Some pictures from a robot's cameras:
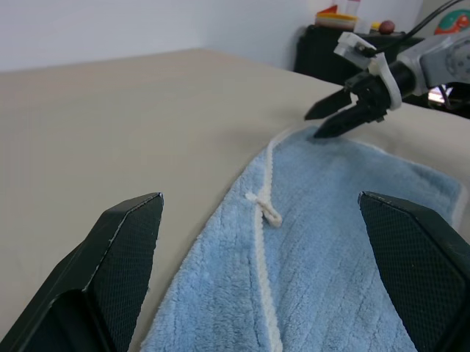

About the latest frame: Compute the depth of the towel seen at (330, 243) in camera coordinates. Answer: 22.4 centimeters.
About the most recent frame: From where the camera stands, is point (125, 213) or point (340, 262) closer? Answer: Point (125, 213).
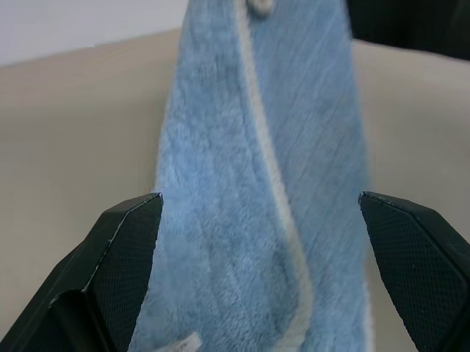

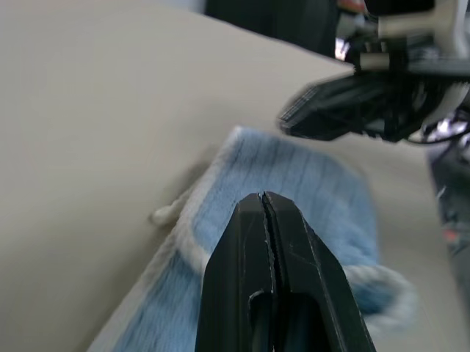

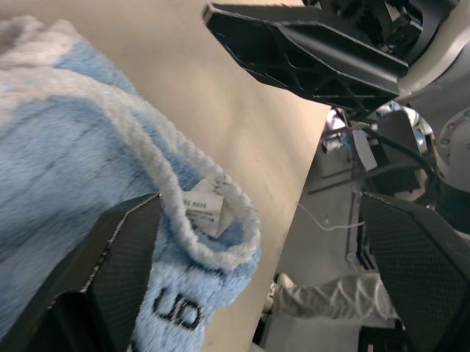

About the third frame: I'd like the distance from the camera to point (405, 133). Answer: 17.9 centimeters.
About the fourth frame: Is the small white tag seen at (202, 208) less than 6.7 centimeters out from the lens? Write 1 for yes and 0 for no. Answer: 0
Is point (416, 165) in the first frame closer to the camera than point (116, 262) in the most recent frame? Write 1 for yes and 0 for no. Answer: 0
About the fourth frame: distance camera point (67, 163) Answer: 9.4 centimeters.
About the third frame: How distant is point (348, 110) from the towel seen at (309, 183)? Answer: 6.5 centimeters.
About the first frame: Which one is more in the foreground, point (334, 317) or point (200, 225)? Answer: Point (334, 317).
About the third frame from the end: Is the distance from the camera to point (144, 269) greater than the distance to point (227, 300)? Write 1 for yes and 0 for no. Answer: 0
